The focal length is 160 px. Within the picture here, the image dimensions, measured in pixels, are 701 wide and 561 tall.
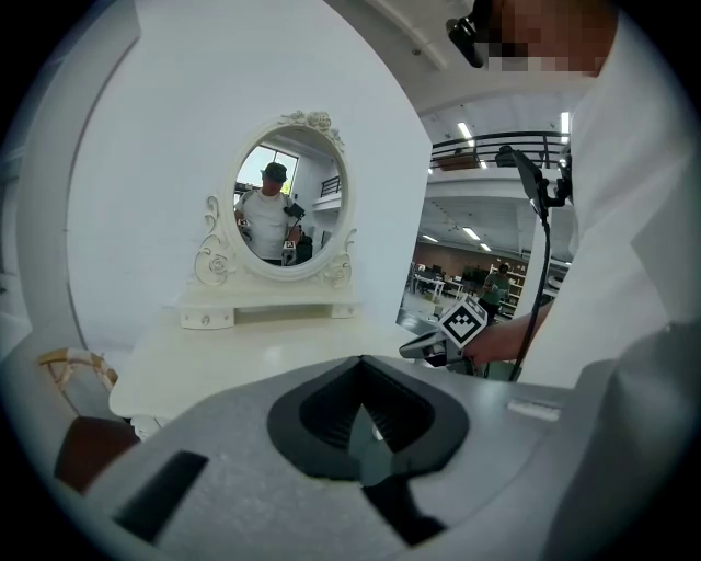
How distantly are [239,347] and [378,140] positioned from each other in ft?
3.66

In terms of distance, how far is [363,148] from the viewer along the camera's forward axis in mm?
704

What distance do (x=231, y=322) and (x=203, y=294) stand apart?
140 millimetres

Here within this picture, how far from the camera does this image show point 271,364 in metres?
0.38

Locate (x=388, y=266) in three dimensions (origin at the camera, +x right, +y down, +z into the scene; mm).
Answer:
(226, -77, 1064)

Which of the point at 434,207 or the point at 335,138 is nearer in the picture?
the point at 335,138

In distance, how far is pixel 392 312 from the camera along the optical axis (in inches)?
49.27

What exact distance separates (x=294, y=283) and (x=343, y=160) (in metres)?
0.59

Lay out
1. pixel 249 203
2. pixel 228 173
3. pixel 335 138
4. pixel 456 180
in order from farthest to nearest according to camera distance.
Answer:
pixel 456 180, pixel 335 138, pixel 249 203, pixel 228 173

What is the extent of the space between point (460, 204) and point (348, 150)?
3.67 m

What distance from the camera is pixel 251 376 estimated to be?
319 mm

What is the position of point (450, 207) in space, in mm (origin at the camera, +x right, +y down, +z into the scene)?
(2410, -1766, 3583)

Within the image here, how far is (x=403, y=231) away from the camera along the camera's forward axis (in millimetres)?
1084

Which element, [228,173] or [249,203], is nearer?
[228,173]

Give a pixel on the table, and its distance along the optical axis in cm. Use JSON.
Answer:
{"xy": [253, 361], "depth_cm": 36.8}

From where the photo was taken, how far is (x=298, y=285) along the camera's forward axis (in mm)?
698

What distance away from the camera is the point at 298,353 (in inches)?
17.76

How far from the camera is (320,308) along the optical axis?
0.75m

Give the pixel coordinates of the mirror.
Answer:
(290, 197)
